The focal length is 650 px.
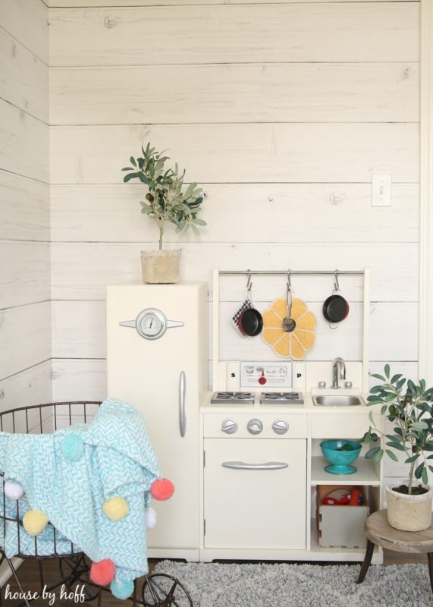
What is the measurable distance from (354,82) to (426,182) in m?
0.52

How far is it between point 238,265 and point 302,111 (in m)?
0.71

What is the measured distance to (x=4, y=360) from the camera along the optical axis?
2391 millimetres

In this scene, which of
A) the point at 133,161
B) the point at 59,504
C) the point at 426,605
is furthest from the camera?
the point at 133,161

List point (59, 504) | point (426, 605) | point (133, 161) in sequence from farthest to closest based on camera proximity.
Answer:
point (133, 161)
point (426, 605)
point (59, 504)

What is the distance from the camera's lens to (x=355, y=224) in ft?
9.09

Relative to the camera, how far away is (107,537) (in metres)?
1.68

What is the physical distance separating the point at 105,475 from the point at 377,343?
5.00 feet

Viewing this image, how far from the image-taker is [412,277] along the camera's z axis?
277 cm

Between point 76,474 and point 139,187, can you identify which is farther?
point 139,187

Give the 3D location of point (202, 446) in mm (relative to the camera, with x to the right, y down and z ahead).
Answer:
(-55, 545, 2480)

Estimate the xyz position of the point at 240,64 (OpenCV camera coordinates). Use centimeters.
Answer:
(10, -101, 277)

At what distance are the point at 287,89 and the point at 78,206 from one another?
3.38 ft

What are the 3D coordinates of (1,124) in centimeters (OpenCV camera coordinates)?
(-78, -65, 235)

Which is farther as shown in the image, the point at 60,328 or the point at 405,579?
the point at 60,328

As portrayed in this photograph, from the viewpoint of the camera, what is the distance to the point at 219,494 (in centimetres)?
248

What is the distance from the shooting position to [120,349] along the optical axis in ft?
8.03

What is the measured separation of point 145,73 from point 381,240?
1237 mm

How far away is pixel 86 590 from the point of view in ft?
7.27

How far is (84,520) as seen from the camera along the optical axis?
162cm

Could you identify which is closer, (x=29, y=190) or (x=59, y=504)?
(x=59, y=504)

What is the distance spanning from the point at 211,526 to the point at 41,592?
0.68 metres

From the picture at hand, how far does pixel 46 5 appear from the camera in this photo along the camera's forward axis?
2791 millimetres
